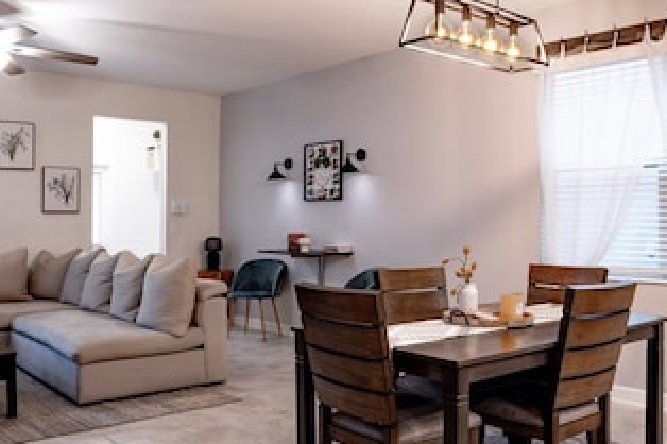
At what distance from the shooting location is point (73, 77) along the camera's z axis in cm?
681

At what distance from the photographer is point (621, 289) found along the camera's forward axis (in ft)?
8.31

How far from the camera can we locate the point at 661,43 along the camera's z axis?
160 inches

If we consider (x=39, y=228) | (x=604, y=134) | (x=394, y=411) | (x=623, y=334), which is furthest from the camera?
(x=39, y=228)

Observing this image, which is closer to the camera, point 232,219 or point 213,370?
point 213,370

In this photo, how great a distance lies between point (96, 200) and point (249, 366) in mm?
4690

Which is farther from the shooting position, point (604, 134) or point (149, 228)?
point (149, 228)

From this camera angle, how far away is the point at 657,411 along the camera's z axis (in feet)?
10.0

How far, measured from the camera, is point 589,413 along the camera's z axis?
261 centimetres

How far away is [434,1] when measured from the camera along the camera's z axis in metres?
2.81

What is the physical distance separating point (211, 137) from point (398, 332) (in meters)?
5.56

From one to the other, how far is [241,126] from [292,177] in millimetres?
1089

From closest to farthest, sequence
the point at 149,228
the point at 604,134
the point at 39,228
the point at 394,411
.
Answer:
the point at 394,411
the point at 604,134
the point at 39,228
the point at 149,228

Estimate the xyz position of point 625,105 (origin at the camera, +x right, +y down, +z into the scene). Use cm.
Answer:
(181, -72, 422)

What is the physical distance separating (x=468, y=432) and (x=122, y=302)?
138 inches

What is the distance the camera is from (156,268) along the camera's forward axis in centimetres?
484

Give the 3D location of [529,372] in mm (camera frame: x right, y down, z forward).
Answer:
(880, 678, 3035)

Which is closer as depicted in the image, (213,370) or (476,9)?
(476,9)

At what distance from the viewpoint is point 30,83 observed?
659 centimetres

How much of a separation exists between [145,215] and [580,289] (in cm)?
723

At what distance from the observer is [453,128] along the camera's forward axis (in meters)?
5.28

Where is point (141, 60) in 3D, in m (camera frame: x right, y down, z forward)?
(-1.72, -1.44, 6.15)

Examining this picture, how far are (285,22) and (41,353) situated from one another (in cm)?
292
